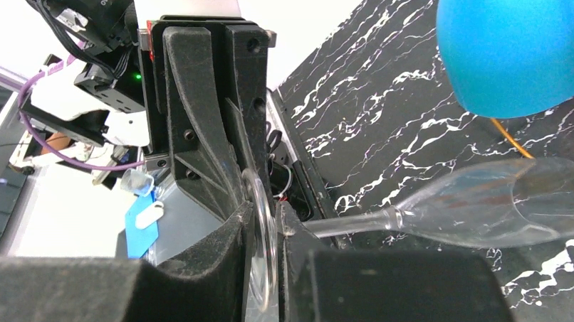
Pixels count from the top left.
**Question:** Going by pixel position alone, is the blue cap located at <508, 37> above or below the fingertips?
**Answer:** The blue cap located at <508, 37> appears above the fingertips in the picture.

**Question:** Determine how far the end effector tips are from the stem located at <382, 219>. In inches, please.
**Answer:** roughly 11.9 in

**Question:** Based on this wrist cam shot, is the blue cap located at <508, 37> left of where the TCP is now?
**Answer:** No.

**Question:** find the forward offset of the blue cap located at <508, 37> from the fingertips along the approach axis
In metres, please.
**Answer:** Still 0.076 m.

